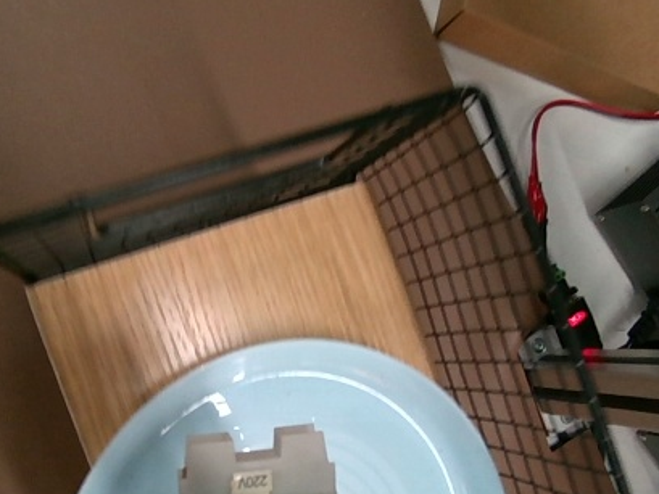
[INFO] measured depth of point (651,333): 50.5 cm
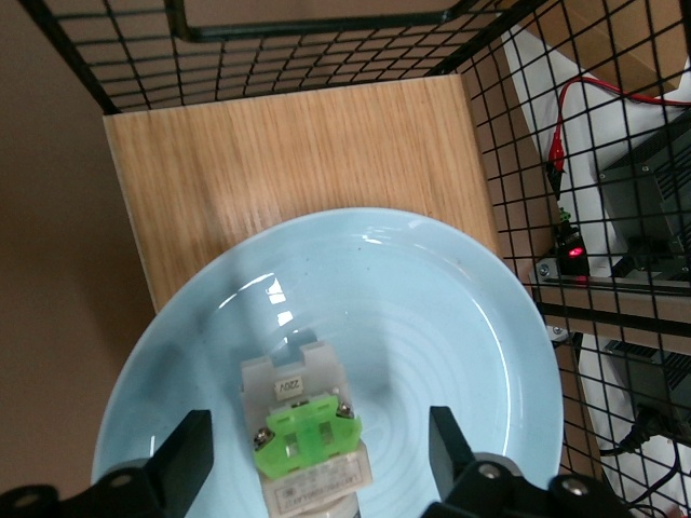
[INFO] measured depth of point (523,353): 18.8 cm
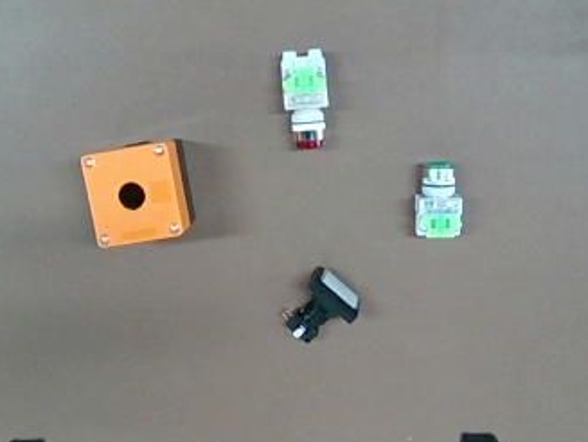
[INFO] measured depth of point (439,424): 65.3 cm
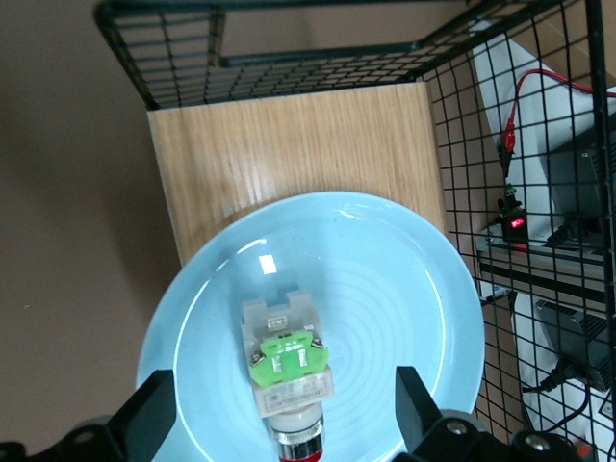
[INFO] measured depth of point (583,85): 44.3 cm
